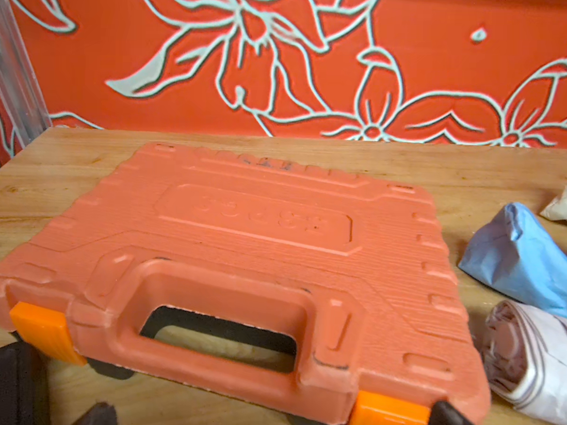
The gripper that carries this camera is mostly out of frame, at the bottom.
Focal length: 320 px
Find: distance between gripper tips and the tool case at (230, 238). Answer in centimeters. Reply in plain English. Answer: Around 12.4cm, I'd say.
